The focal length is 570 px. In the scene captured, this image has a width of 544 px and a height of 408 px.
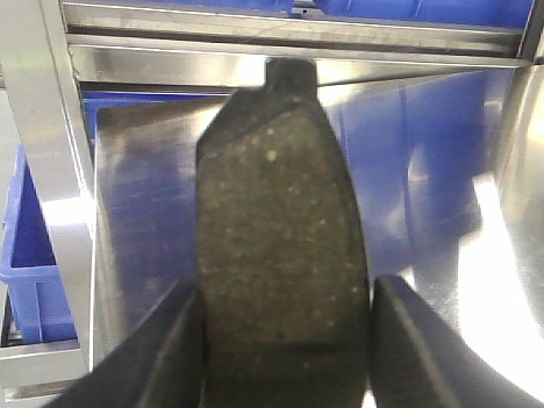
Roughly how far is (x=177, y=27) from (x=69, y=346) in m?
0.488

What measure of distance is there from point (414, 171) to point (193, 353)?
0.454 metres

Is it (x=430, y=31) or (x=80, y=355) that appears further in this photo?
(x=80, y=355)

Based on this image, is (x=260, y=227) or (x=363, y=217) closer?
(x=260, y=227)

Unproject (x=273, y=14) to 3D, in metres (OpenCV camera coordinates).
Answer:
(0.002, -0.214, 0.636)

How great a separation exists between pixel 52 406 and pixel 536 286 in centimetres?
40.6

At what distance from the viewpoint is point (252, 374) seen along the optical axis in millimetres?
113

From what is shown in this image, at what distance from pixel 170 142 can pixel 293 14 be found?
0.226 metres

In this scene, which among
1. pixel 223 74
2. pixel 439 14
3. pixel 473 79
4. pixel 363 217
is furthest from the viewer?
pixel 439 14

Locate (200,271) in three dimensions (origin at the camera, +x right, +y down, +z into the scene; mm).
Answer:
(-14, 13, 110)

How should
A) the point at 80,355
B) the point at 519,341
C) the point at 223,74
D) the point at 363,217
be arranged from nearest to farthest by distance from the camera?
the point at 519,341 → the point at 363,217 → the point at 223,74 → the point at 80,355

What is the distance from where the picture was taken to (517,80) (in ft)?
2.238

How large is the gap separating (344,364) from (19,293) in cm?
76.0

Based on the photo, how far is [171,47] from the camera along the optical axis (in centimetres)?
59.1

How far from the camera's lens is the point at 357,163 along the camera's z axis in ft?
1.760

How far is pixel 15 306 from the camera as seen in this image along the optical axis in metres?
0.796

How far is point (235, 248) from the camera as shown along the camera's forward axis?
10.7cm

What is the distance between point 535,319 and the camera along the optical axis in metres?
0.392

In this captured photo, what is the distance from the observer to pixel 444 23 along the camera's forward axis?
71.4cm

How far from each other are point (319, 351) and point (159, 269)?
12.57 inches

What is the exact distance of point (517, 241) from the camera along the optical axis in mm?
456

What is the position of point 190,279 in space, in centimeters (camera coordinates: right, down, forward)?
(-1.7, 1.5, 11.7)
